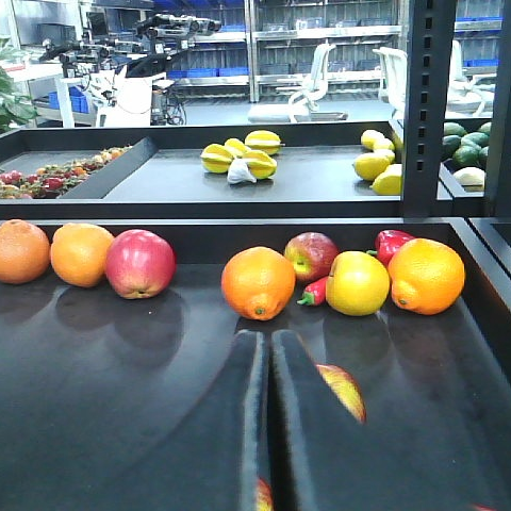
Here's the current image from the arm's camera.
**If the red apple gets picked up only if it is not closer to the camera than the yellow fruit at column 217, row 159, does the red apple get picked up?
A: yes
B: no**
B

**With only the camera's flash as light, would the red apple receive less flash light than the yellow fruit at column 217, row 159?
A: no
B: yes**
A

